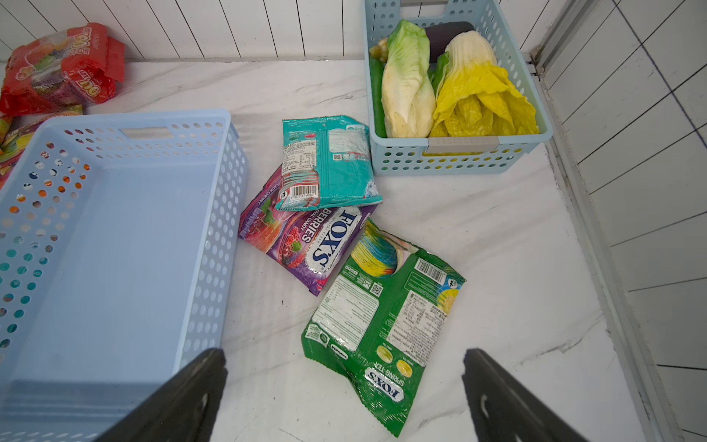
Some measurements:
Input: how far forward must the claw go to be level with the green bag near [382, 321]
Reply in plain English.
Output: The approach depth from the fingertips to the green bag near [382, 321] is about 137 millimetres.
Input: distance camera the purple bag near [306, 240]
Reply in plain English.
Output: The distance between the lens and the purple bag near [306, 240] is 309 millimetres.
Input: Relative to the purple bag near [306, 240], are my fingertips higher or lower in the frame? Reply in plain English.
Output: The fingertips are lower in the frame.
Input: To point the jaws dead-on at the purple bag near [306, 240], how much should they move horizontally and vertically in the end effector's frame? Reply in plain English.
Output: In gripper coordinates, pointing the fingers straight at the purple bag near [306, 240] calls for a shift of 48 millimetres left and 70 millimetres down.
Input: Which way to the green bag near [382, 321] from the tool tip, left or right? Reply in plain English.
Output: To bring the tool in line with the green bag near [382, 321], nudge it right.
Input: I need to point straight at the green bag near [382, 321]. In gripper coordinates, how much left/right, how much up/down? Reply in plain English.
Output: The alignment correction needed for the green bag near [382, 321] in the gripper frame is 42 millimetres right and 127 millimetres down.
